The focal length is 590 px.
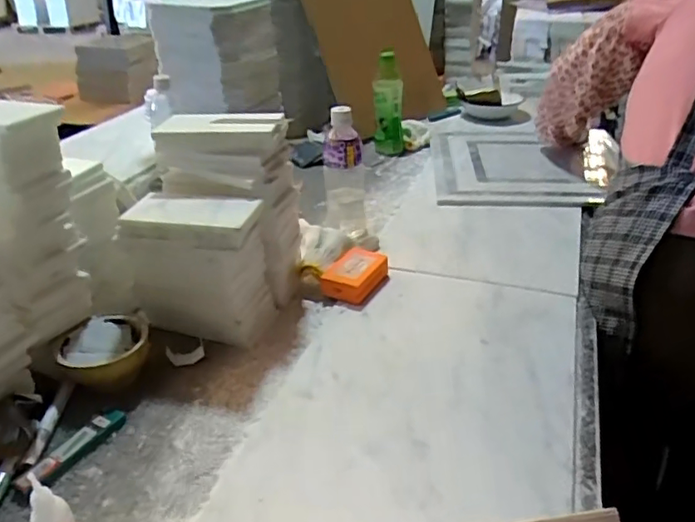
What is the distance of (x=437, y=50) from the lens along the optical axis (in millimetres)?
1481

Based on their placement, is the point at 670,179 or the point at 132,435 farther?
the point at 670,179

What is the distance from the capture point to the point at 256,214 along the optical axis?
2.208ft

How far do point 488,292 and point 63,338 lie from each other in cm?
53.0

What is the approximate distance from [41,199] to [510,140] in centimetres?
94.9

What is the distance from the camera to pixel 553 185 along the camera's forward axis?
105.3 cm

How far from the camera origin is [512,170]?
3.659 ft

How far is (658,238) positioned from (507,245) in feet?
0.800

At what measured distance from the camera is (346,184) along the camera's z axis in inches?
36.63

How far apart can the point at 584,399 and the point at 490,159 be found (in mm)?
634

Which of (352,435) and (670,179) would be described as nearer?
(352,435)

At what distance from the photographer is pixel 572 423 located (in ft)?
1.941

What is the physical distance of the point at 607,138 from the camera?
118.4cm

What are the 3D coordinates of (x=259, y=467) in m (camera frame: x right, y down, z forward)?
(-0.080, 0.189, 0.537)

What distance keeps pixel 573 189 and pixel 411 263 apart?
388 mm

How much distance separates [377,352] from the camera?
2.227 ft

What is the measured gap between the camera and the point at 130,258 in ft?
2.320

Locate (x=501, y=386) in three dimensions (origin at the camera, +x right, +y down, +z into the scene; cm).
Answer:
(16.6, 13.5, 63.1)

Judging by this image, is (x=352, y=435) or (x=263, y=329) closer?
(x=352, y=435)

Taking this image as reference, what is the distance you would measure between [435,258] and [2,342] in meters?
0.552

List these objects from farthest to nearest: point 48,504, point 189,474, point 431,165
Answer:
point 431,165 > point 189,474 > point 48,504

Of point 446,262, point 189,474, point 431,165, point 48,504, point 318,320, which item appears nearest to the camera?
point 48,504

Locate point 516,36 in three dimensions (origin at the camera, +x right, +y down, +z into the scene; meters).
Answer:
(0.630, -0.838, 2.187)
